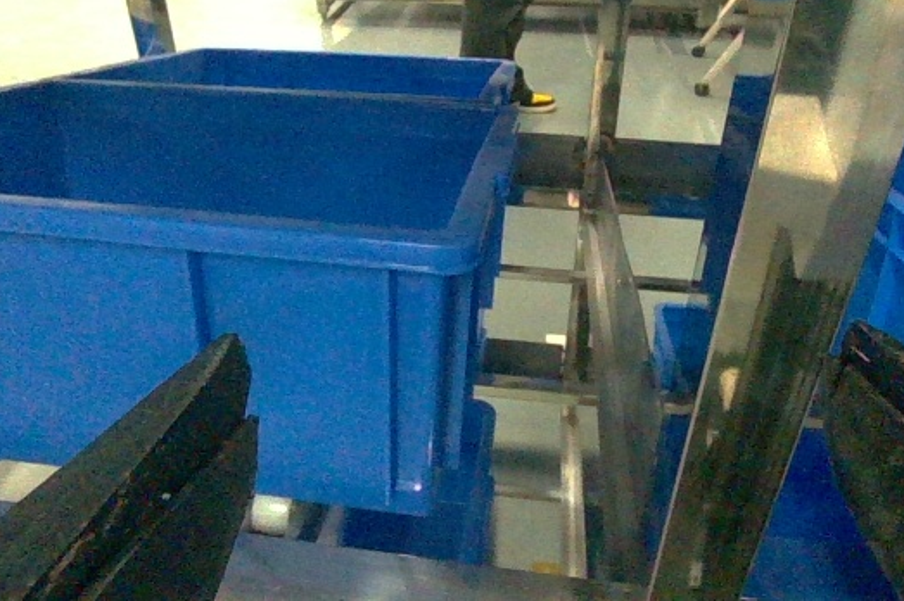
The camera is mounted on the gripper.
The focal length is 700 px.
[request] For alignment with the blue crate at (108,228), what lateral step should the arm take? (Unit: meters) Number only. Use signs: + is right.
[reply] -0.182
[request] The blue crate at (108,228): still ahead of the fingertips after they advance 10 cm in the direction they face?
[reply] Yes
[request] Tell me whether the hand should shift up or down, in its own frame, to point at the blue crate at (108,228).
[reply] down
